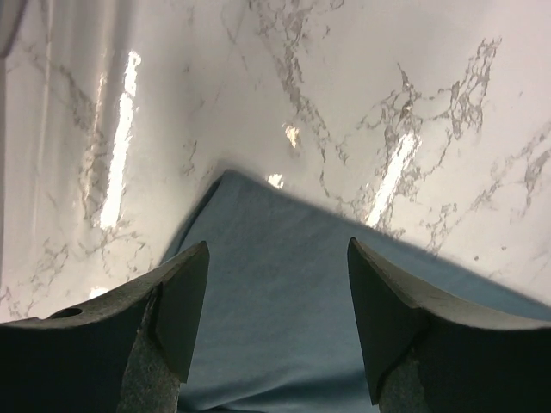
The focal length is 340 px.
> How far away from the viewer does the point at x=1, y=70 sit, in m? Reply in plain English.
The point at x=1, y=70 lies at roughly 0.133 meters from the camera.
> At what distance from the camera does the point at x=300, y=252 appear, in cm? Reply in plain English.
The estimated depth of the point at x=300, y=252 from the camera is 20.9 centimeters.
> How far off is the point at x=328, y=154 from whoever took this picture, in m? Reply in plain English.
In camera coordinates, the point at x=328, y=154 has a depth of 0.181 meters.
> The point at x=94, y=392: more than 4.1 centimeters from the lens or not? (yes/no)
Yes.
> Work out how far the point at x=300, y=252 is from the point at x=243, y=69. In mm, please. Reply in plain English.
Measured point to point, the point at x=300, y=252 and the point at x=243, y=69 are 111 millimeters apart.
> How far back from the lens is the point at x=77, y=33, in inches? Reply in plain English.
Looking through the camera, the point at x=77, y=33 is about 5.2 inches away.
